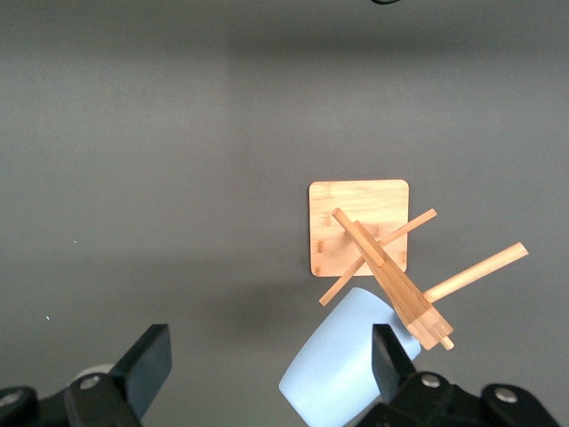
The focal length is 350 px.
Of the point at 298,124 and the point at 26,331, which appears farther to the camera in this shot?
the point at 26,331

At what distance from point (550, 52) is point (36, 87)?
82.9 cm

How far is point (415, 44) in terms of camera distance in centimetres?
53.8

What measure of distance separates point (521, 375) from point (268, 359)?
46.3cm

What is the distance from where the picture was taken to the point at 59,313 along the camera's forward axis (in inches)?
24.42

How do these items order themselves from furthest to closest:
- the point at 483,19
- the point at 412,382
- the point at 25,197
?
the point at 25,197 → the point at 483,19 → the point at 412,382

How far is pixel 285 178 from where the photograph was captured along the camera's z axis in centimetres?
57.5

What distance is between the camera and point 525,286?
595 millimetres

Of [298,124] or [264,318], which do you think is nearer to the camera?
[298,124]

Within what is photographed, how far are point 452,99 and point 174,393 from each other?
0.713 m

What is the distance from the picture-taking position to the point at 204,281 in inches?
23.83

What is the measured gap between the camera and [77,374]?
638 mm

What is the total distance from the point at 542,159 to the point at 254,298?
537mm

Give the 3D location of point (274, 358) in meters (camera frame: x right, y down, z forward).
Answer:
(-0.023, 0.263, 0.625)

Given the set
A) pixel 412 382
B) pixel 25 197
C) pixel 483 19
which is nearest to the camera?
pixel 412 382

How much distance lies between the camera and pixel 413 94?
550mm

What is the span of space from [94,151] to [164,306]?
0.960 feet

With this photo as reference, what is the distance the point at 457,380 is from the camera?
625 millimetres

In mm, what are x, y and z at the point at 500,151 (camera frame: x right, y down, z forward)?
(350, -104, 561)

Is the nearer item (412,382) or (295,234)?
(412,382)

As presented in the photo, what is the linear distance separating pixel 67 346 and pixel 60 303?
83 mm

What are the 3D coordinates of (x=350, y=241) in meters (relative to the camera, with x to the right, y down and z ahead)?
(0.107, 0.045, 0.582)

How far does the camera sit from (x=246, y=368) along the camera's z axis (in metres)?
0.630
